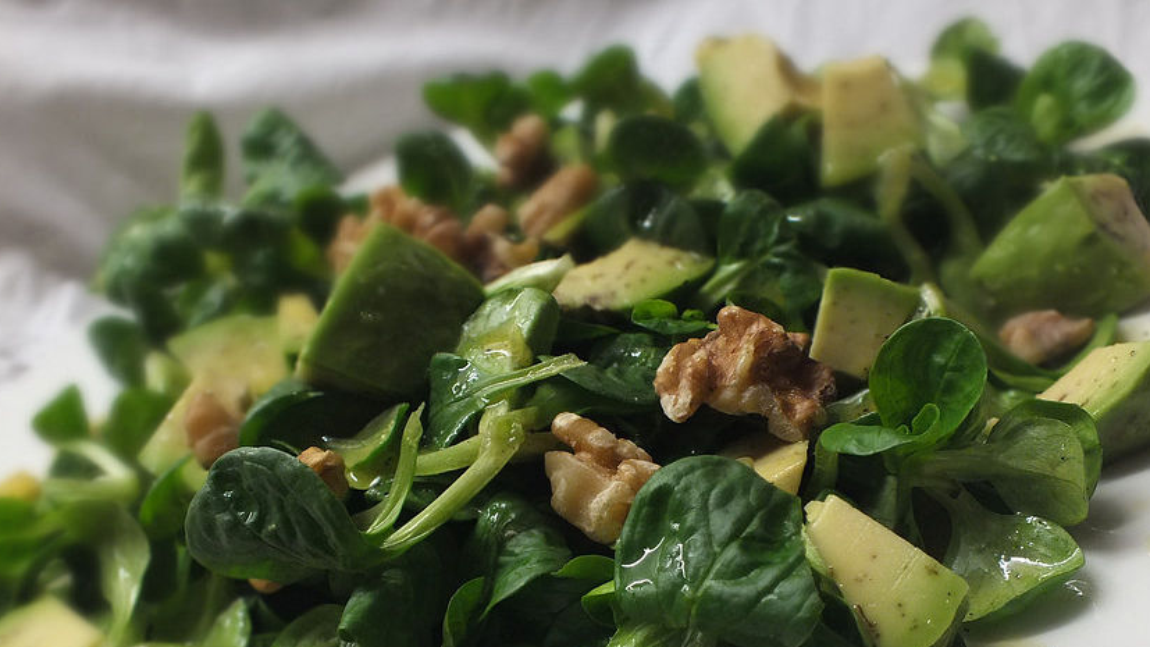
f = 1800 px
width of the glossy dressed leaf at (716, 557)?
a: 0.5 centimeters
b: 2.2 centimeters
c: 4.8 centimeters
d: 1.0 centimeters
b: 2.2 centimeters
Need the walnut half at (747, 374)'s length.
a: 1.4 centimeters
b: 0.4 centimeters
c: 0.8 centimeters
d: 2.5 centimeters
d: 2.5 centimeters
